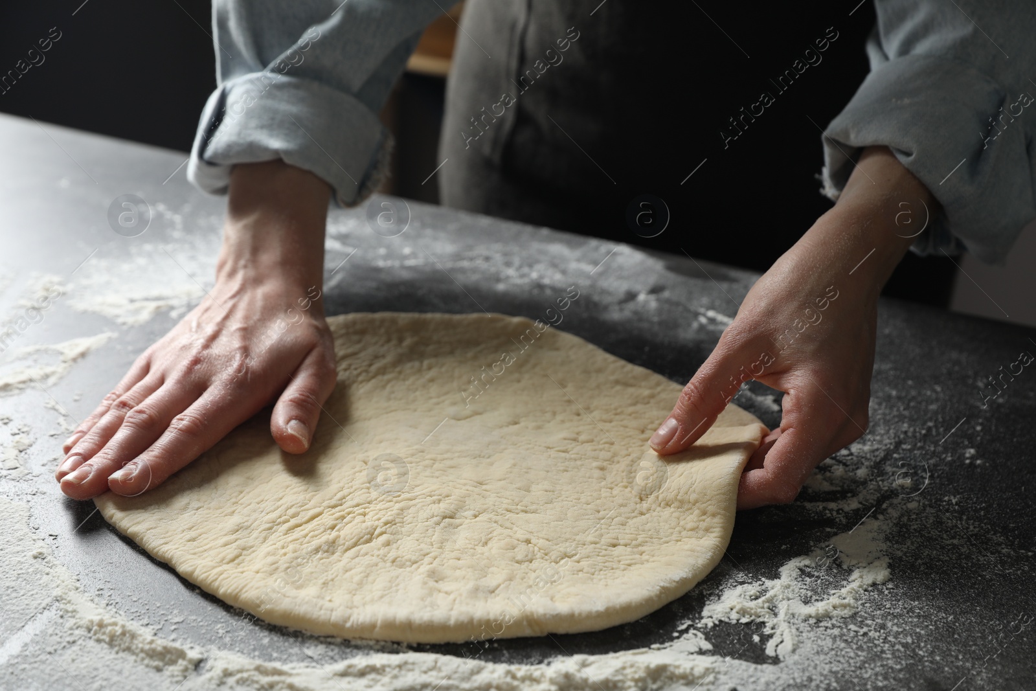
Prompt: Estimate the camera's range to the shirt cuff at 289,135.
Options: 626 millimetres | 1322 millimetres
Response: 626 millimetres

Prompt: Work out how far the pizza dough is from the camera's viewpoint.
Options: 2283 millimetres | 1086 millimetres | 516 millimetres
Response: 516 millimetres

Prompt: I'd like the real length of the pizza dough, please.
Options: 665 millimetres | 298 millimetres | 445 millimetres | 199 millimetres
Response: 298 millimetres

